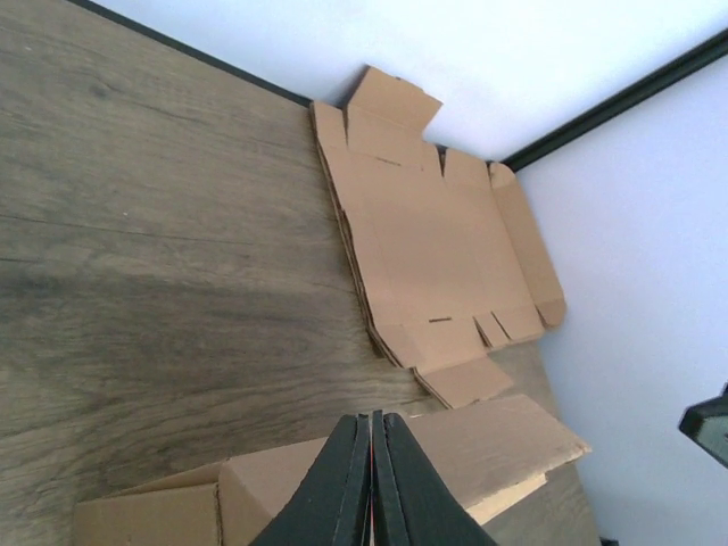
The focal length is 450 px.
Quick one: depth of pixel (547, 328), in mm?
Approximately 857 millimeters
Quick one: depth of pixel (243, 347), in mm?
Approximately 400 millimeters
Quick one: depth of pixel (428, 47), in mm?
Approximately 601 millimeters
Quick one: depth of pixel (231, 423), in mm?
Approximately 366 millimeters
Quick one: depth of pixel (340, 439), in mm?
Approximately 77 millimeters
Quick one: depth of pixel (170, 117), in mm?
Approximately 436 millimeters
